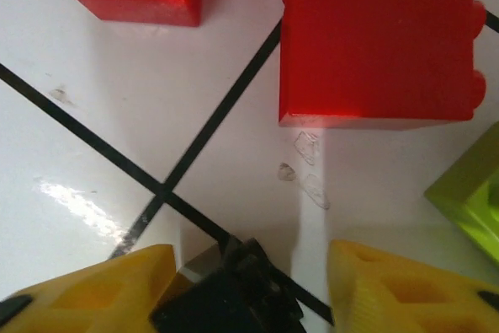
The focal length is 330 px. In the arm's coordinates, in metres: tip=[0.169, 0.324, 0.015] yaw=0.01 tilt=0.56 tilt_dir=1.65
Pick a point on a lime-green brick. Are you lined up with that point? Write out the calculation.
Lime-green brick: pixel (472, 193)
Spot straight below the gripper: (250, 260)
Gap right in the picture ≈ 0.055 m
Gap up in the picture ≈ 0.018 m
Picture right, in the arm's axes = (cos(yaw), sin(yaw)) = (cos(0.01), sin(0.01)) = (1.000, 0.010)
Picture up, in the arm's axes = (-sin(yaw), cos(yaw)) = (-0.010, 1.000)
Move = gap right · picture right + gap up · picture up = 0.055 · (1.000, 0.010) + 0.018 · (-0.010, 1.000) = (0.055, 0.019) m
New position = tip + move = (0.169, 0.324) + (0.055, 0.019) = (0.224, 0.343) m
Length of the move = √(0.055² + 0.019²) = 0.058 m
Lined up (within 0.02 m)? 0.058 ≥ 0.02, so no
